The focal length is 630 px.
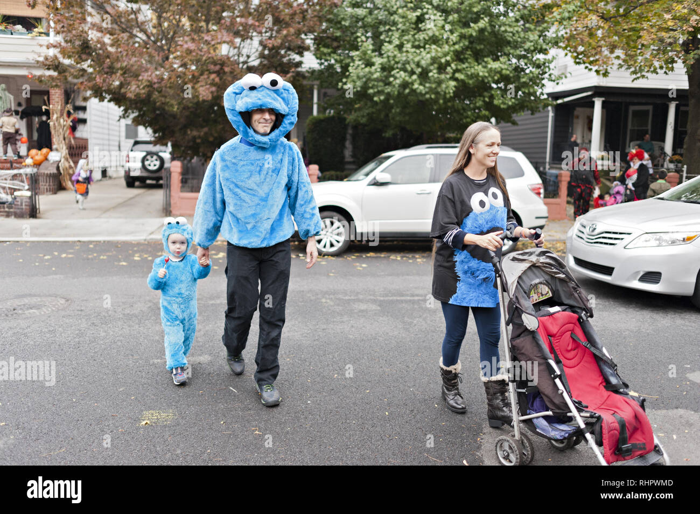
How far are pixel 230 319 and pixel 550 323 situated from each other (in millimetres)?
2238

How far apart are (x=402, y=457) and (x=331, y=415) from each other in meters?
0.71

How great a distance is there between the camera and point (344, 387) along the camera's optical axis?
467 cm

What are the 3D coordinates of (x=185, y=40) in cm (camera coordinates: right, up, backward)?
(-350, 461, -1330)

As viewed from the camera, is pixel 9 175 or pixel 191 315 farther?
pixel 9 175

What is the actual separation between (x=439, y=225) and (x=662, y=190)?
985 centimetres

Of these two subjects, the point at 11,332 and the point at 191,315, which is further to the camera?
the point at 11,332

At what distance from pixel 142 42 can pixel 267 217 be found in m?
11.9

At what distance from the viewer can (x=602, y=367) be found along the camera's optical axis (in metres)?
3.44

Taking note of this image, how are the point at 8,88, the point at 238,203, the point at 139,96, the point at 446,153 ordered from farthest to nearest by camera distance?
1. the point at 8,88
2. the point at 139,96
3. the point at 446,153
4. the point at 238,203

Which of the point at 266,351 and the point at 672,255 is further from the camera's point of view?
the point at 672,255

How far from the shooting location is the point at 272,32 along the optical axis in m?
14.3

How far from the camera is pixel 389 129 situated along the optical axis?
17109mm

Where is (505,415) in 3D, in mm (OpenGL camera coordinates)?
(971, -989, -3898)

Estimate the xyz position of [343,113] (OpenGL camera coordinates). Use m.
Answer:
(-0.17, 3.98, -17.41)

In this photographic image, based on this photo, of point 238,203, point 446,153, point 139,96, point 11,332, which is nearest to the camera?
point 238,203

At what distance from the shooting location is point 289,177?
4340 millimetres

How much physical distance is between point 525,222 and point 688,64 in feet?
19.1

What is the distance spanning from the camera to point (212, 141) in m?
15.1

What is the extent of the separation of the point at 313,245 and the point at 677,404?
2797 millimetres

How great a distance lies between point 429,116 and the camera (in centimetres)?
1509

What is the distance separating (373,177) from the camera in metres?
10.6

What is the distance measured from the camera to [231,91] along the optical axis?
4.13 metres
